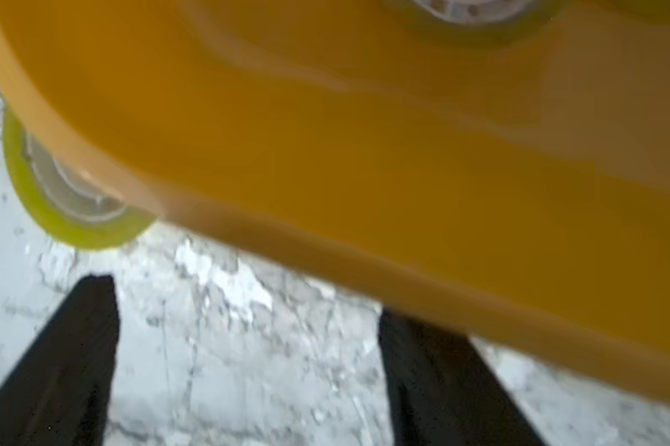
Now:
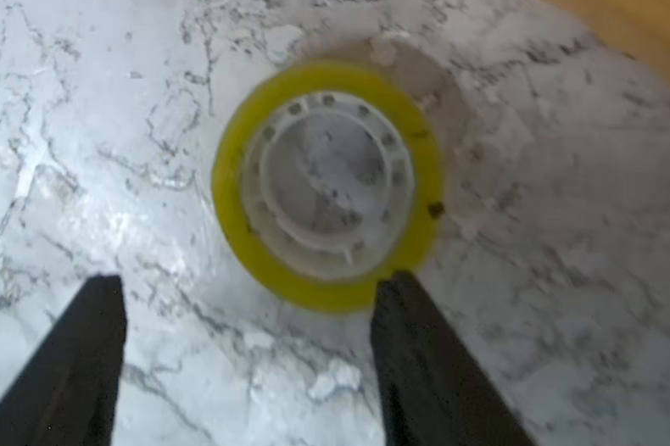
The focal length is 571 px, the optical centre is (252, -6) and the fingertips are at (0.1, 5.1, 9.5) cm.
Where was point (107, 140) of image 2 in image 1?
[9, 296]
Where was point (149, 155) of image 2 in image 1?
[47, 299]
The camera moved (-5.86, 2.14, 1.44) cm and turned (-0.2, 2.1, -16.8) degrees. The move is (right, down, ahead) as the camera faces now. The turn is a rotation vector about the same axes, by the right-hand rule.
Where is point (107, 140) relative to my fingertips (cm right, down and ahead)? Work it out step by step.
Match in image 1: (9, 296)
Lens distortion: small
Without the rotation = (9, 296) rotated by (0.2, -2.1, 16.8) degrees = (-94, 212)
Shift in x = -94 - 107 = -201 px
Pixels from centre = -94 - 252 = -346 px
Depth = (focal length * move right - pixels from centre * move ahead) / shift = (571 * (-5.86) - (-346) * 1.44) / (-201) = (-3346.06 - (-498.24)) / (-201) = -2847.82 / (-201) = 14.2 cm
Right of the camera ~ -3.6 cm
Down from the camera ~ 3.4 cm
Offset = (right, down, depth) - fingertips = (-3.6, 3.4, 14.2) - (0.1, 5.1, 9.5) = (-3.7, -1.7, 4.7) cm
If I closed now, would that point be between the fingertips? no
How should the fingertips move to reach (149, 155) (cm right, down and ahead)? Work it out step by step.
Match in image 1: (47, 299)
Lens distortion: small
Without the rotation = (47, 299) rotated by (0.2, -2.1, 16.8) degrees = (-57, 225)
Shift in x = -57 - 149 = -206 px
Pixels from centre = -57 - 252 = -309 px
Depth = (focal length * move right - pixels from centre * move ahead) / shift = (571 * (-5.86) - (-309) * 1.44) / (-206) = (-3346.06 - (-444.96)) / (-206) = -2901.1 / (-206) = 14.1 cm
Right of the camera ~ -2.5 cm
Down from the camera ~ 3.7 cm
Offset = (right, down, depth) - fingertips = (-2.5, 3.7, 14.1) - (0.1, 5.1, 9.5) = (-2.6, -1.4, 4.6) cm
If I closed now, would that point be between the fingertips? no
